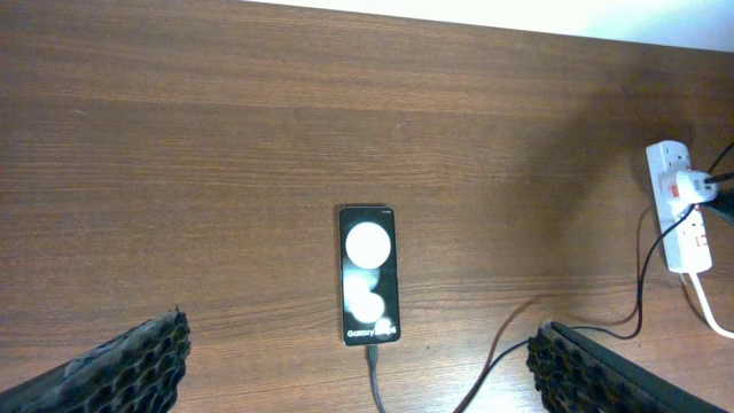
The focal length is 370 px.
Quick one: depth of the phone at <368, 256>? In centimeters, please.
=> 46.0
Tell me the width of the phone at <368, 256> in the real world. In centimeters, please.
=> 6.9
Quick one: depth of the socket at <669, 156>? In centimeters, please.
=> 58.8
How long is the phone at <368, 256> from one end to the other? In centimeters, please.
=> 16.5
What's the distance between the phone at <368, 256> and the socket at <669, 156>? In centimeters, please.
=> 51.7
